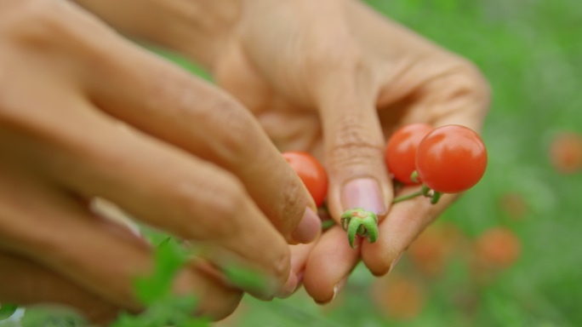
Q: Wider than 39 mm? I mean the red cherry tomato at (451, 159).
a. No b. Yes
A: a
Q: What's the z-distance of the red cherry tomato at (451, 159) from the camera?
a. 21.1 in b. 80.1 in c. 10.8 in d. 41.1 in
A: c
